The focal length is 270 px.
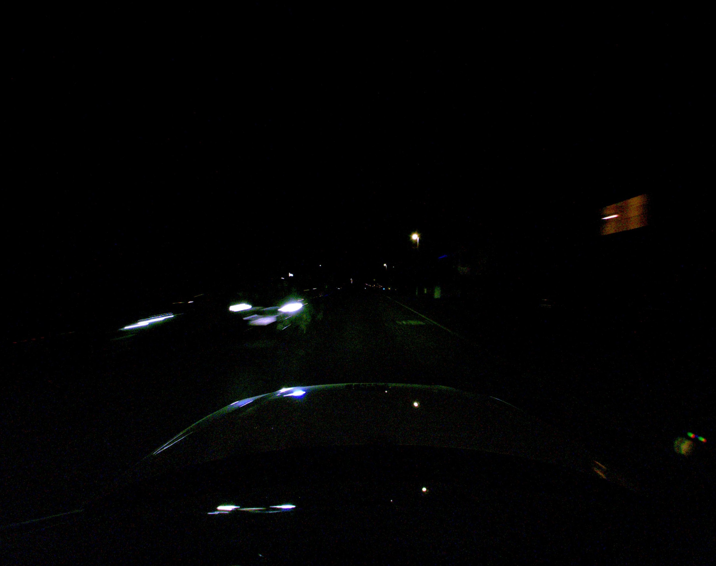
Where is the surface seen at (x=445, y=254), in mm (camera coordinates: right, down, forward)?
(8916, -2819, 28774)

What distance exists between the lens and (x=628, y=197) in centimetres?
988

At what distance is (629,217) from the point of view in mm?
9889

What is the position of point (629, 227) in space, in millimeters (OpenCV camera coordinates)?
(9851, -1974, 9898)

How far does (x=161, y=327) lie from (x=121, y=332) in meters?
0.96

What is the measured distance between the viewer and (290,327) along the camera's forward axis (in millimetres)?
7835

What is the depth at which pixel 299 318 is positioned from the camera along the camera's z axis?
25.3 feet

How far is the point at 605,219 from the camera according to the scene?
12.5 m

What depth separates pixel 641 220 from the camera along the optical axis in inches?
375

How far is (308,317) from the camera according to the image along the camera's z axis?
8372 millimetres

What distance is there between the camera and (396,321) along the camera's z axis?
10249 millimetres

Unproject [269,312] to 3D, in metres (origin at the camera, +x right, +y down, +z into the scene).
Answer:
(-2.63, 0.87, 7.56)

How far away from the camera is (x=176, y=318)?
658cm

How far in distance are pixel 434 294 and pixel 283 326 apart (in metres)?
20.7

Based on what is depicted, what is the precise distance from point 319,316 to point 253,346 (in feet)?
14.6
